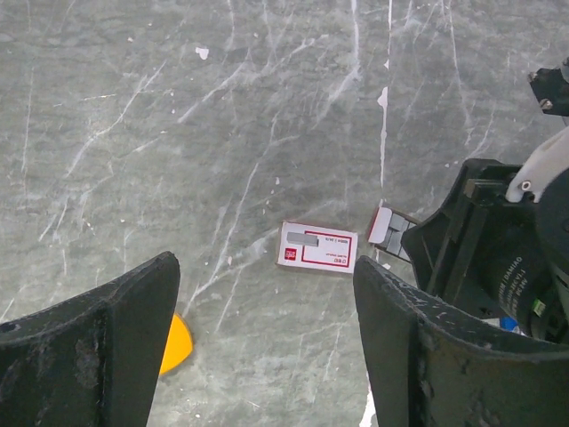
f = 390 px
Range to the red-and-white box located at (316, 248)? Tell me briefly.
Answer:
Maybe 334 mm.
The length of the red-and-white box located at (316, 248) is what? Tell me briefly.
Answer:
Best guess, 67 mm.
open gripper how much for the red-and-white box located at (316, 248)? Tell me briefly.
Answer:
About 36 mm.
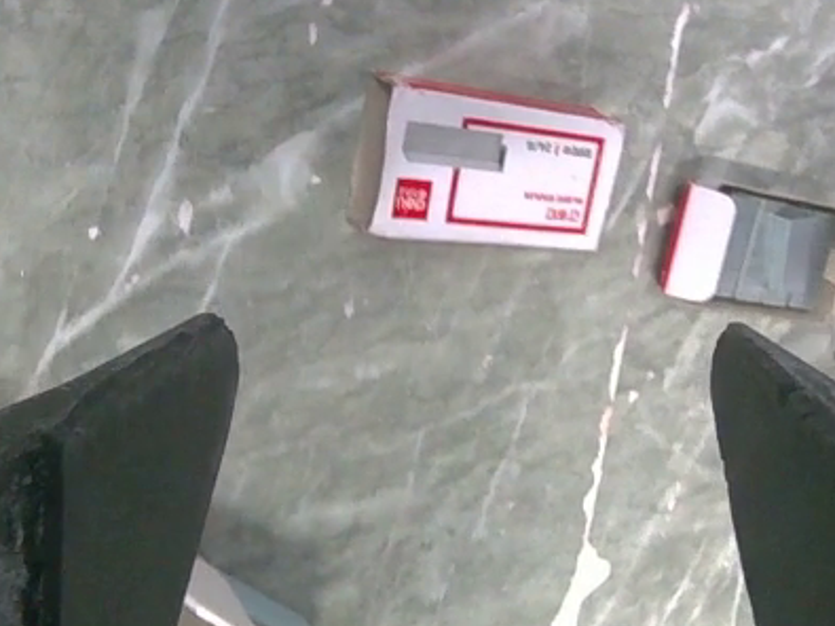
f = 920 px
Range to the box located at (480, 163)? Tell me briefly.
Answer:
Maybe 230 mm.
The length of the box located at (480, 163) is what? Tell me briefly.
Answer:
Best guess, 69 mm.
open gripper how much for the box located at (480, 163)? Tell me briefly.
Answer:
About 38 mm.
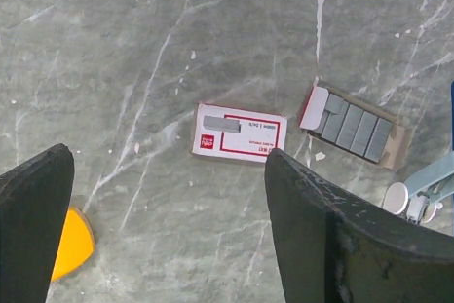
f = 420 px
Range to the red-and-white box located at (239, 133)? Tell me briefly.
Answer:
Maybe 312 mm.
